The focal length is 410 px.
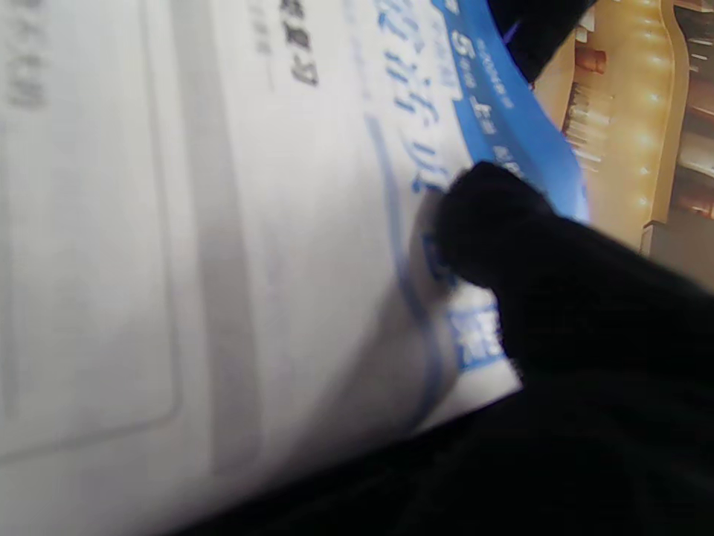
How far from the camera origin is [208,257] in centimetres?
7.1

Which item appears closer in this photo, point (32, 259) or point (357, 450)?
point (32, 259)

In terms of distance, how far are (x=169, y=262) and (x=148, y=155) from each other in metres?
0.019

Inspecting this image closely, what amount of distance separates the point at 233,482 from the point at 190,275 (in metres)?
0.036

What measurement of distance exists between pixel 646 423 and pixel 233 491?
62 millimetres

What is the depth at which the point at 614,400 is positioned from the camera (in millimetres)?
55

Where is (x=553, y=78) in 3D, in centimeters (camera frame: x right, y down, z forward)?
(25.8, -24.9, 55.2)

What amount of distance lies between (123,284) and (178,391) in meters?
0.020

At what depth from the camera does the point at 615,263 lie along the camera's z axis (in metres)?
0.067

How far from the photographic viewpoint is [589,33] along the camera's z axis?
0.566m

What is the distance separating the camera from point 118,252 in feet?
0.205

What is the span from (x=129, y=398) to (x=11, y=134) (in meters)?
0.043

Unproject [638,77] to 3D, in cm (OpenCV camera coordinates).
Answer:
(36.7, -24.9, 55.4)

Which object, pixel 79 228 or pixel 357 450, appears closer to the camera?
pixel 79 228

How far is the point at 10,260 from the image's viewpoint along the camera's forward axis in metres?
0.053

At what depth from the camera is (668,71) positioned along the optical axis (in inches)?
22.03

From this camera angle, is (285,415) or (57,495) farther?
(285,415)

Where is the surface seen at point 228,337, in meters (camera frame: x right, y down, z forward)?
(-0.023, 0.012, 0.071)

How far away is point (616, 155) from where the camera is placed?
53.4 cm

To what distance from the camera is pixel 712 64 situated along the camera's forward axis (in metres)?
0.576
